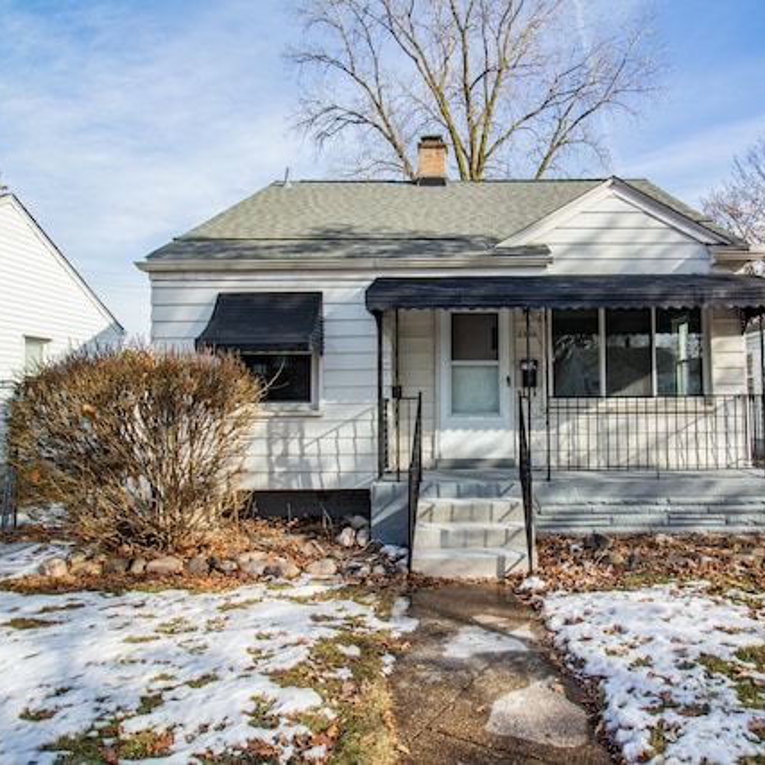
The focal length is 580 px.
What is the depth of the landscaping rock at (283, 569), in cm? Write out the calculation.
Edge pixels: (266, 566), (301, 572)
Real size ≈ 33.1 cm
Apparent size = √((301 - 266)² + (572 - 566)²) = 36 px
Depth = focal length × real size / apparent size = 580 × 33.1 / 36 = 533.3 cm
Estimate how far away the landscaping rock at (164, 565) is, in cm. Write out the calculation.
Edge pixels: (144, 565), (184, 565)
Real size ≈ 36.7 cm
Apparent size = 184 - 144 = 40 px
Depth = focal length × real size / apparent size = 580 × 36.7 / 40 = 532.1 cm
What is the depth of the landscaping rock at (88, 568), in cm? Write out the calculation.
Edge pixels: (70, 567), (103, 568)
Real size ≈ 30.5 cm
Apparent size = √((103 - 70)² + (568 - 567)²) = 33 px
Depth = focal length × real size / apparent size = 580 × 30.5 / 33 = 536.1 cm
